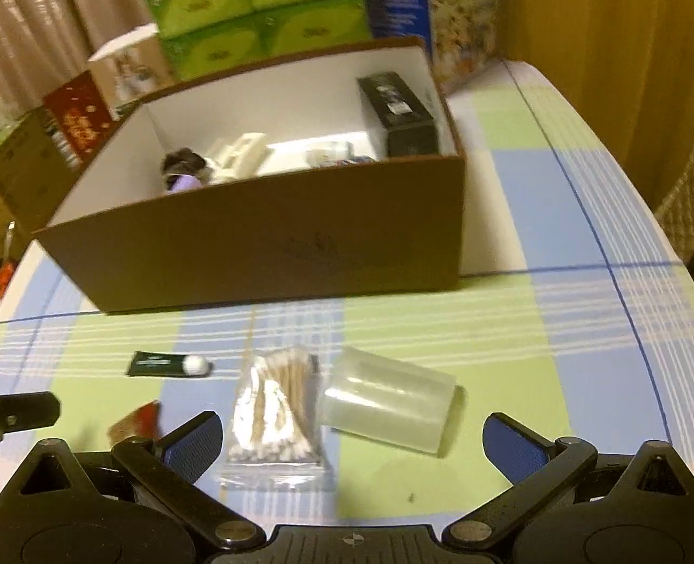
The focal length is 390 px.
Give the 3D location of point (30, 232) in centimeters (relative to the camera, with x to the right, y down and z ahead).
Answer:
(-95.1, -17.4, 91.5)

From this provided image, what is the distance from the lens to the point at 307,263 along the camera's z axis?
0.271 metres

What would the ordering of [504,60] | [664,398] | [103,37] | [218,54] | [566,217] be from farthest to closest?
[103,37], [504,60], [218,54], [566,217], [664,398]

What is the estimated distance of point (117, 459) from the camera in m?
0.070

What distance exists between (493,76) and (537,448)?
1.878ft

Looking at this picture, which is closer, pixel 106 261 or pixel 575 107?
pixel 106 261

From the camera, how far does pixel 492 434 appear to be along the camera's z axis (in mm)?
111

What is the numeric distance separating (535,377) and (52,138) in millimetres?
1539

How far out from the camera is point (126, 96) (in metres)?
0.465

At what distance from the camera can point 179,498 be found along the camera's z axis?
6.1cm

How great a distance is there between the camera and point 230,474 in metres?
0.221

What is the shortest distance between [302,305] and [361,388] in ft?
0.333

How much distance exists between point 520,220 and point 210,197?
249 millimetres

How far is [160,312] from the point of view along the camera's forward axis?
326 millimetres

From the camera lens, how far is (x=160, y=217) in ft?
0.783

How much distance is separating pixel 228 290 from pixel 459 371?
0.180 metres

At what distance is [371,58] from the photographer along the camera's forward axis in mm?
364

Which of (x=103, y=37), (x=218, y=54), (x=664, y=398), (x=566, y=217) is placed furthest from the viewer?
(x=103, y=37)

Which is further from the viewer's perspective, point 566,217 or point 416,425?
point 566,217

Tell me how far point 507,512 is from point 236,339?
26.1cm

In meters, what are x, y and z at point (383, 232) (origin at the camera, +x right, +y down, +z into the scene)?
(0.023, -0.031, 0.245)

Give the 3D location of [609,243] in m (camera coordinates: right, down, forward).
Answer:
(0.223, -0.037, 0.286)

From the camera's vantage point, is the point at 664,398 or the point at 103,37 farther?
the point at 103,37
